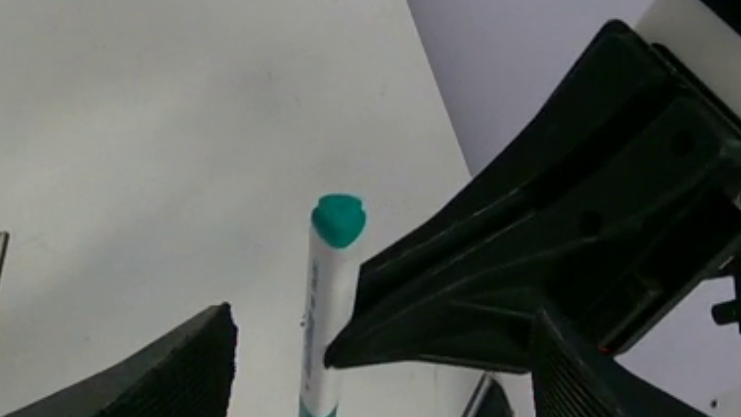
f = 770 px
the binned pen L/R ... left
